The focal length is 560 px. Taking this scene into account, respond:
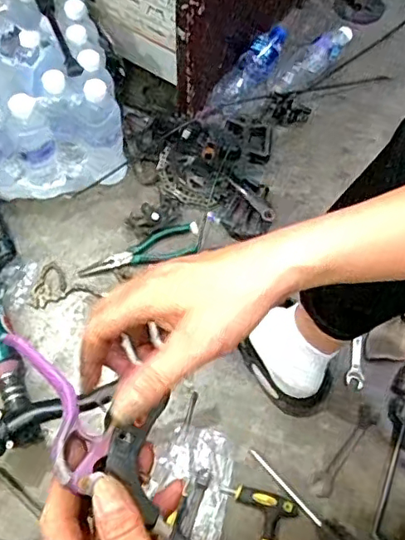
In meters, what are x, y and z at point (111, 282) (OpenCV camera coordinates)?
(-0.147, 0.018, 0.904)

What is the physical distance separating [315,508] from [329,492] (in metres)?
0.028

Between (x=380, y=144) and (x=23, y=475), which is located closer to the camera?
(x=23, y=475)

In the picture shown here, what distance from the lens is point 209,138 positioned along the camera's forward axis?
98.3 centimetres

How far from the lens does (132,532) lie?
12.38 inches

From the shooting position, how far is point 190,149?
98.1 centimetres

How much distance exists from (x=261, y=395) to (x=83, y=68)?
0.548 meters

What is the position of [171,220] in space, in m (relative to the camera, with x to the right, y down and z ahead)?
(-0.053, -0.085, 0.940)

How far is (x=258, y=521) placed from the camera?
2.488 ft

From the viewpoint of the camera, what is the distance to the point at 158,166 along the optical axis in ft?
3.229

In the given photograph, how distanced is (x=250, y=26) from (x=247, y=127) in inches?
9.67

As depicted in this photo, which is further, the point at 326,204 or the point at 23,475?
the point at 326,204

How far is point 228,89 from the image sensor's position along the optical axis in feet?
3.295

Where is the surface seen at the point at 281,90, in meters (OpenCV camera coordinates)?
(0.150, -0.340, 1.034)

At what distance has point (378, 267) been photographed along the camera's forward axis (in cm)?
36.2

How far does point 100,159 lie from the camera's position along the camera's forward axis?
91.5 centimetres

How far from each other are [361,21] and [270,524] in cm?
96.7

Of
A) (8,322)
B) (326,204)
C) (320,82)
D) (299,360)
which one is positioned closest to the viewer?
(299,360)

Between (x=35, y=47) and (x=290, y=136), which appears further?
(x=290, y=136)

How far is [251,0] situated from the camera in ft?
3.424

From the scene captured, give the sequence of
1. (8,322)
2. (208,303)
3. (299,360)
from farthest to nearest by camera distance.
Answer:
1. (8,322)
2. (299,360)
3. (208,303)

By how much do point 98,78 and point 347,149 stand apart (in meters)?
0.475

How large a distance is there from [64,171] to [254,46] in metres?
0.451
